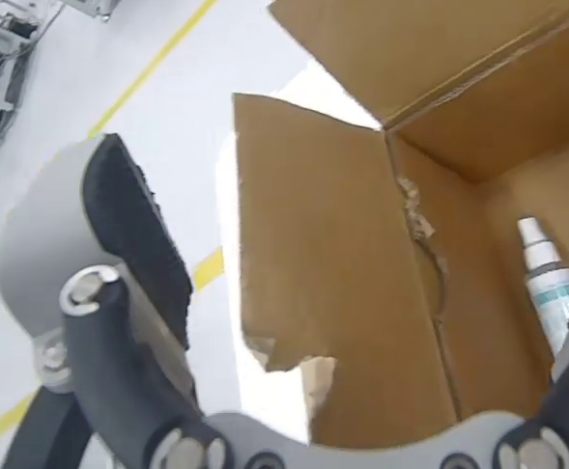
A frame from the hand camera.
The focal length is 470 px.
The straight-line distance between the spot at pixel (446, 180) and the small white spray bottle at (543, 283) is 11 centimeters.
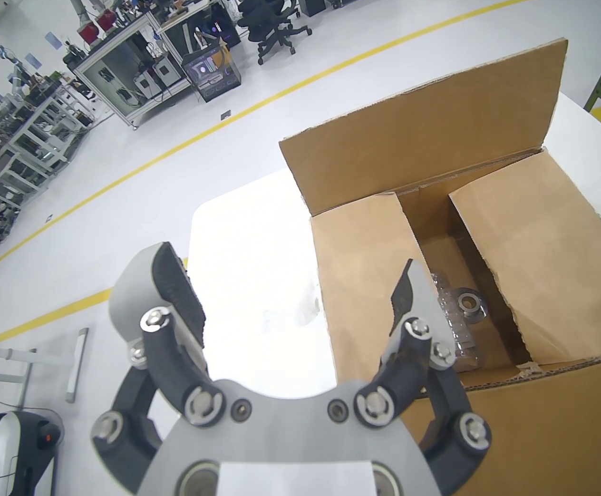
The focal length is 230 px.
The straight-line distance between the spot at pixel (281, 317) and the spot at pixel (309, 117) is 178 centimeters.
